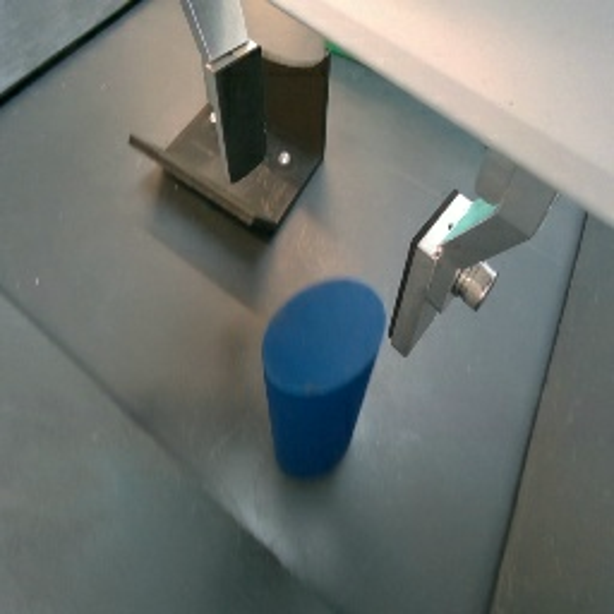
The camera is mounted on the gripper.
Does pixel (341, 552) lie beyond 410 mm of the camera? no
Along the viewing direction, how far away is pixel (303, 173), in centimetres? 31.7 cm from the camera.
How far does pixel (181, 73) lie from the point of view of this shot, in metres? 0.384 m, roughly.
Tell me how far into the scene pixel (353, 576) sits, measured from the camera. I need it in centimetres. 20.4 cm or so.
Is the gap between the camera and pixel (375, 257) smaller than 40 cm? yes
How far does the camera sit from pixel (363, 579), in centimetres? I'd estimate 20.4 cm.
